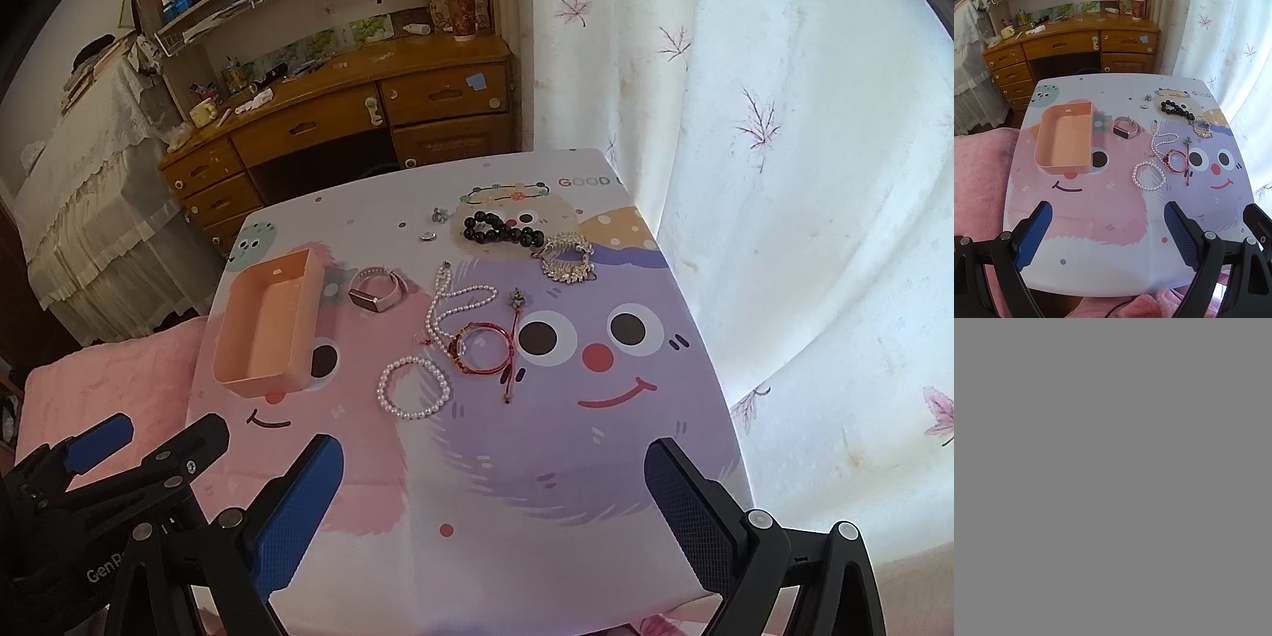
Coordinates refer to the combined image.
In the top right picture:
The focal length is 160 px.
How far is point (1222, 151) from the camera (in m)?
0.388
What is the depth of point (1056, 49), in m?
0.809
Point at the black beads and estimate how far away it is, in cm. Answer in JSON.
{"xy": [1176, 109], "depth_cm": 43.2}
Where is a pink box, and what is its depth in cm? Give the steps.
Position in the image: (1064, 139)
Endpoints: (1035, 137), (1091, 137)
Size in pixels = 1091 - 1035 = 56 px
Real size ≈ 14.1 cm
Distance from the camera = focal length · real size / size in pixels = 160 · 14.1 / 56 = 40.3 cm
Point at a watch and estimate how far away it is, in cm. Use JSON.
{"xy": [1125, 128], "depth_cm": 42.3}
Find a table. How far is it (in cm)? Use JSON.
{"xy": [1113, 226], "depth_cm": 31.0}
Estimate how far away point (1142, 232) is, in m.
0.302
